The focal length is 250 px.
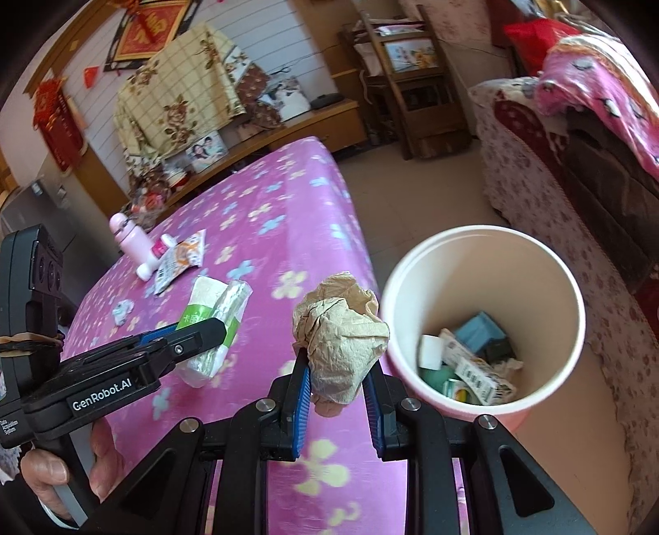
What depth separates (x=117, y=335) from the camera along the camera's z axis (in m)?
0.394

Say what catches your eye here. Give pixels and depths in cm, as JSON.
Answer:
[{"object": "open trash bin", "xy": [486, 255], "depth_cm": 34.1}, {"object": "pink bottle", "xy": [129, 241], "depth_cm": 43.1}, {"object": "green-banded tissue pack", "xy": [216, 312], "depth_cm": 16.6}, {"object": "crumpled tan paper wad", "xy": [339, 336], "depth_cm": 9.4}, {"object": "worktop", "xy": [263, 230], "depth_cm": 37.1}, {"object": "snack wrapper", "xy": [181, 263], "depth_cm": 39.5}]

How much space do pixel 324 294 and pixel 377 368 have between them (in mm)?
46

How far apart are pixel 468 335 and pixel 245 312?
407mm

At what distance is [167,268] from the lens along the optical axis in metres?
0.417

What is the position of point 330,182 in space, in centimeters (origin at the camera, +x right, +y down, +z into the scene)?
(-0.2, -20.1, 43.6)

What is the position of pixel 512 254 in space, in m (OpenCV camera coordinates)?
(0.269, -0.057, 0.308)

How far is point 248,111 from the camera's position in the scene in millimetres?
1129

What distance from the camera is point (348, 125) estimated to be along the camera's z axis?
1.214m

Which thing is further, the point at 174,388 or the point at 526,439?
the point at 526,439

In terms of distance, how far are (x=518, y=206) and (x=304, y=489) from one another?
0.840m

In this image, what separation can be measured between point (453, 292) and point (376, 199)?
2.694ft

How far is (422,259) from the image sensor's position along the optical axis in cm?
35.0

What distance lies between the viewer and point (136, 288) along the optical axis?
493 millimetres

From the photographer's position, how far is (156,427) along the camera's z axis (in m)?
0.211

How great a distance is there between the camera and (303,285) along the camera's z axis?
25.9 cm

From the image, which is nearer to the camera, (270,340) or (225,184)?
(270,340)

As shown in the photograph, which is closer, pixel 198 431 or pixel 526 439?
pixel 198 431
